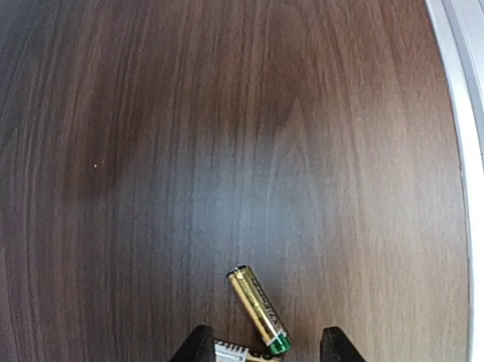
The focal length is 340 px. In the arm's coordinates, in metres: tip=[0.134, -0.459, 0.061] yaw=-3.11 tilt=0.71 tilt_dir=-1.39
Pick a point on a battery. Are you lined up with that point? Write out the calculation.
Battery: pixel (246, 283)
Spot straight below the gripper: (281, 315)
Gap right in the image ≈ -0.016 m
Gap up in the image ≈ 0.015 m
Image right, in the arm's axes = (cos(yaw), sin(yaw)) = (cos(-3.11), sin(-3.11)) = (-1.000, -0.032)
Image up, in the arm's axes = (-sin(yaw), cos(yaw)) = (0.032, -1.000)
Move = gap right · image right + gap up · image up = -0.016 · (-1.000, -0.032) + 0.015 · (0.032, -1.000) = (0.016, -0.014) m
Goal = tip + move = (0.134, -0.459) + (0.016, -0.014) = (0.150, -0.473) m
Distance to move = √(0.016² + (-0.014)²) = 0.021 m
Lined up (within 0.02 m)? 0.021 ≥ 0.02, so no
